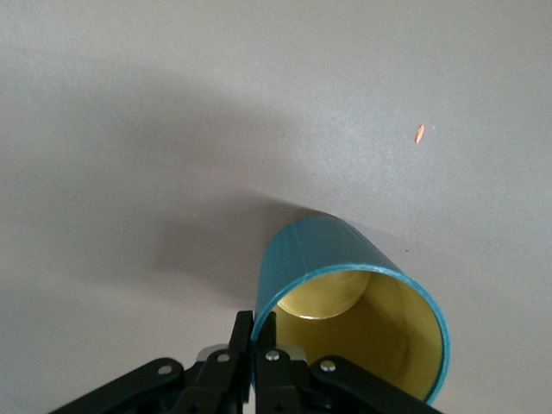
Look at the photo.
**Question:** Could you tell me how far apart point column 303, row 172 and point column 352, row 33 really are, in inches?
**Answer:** Estimated: 3.5 inches.

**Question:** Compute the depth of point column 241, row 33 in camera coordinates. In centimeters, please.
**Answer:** 19.8 centimeters or so.

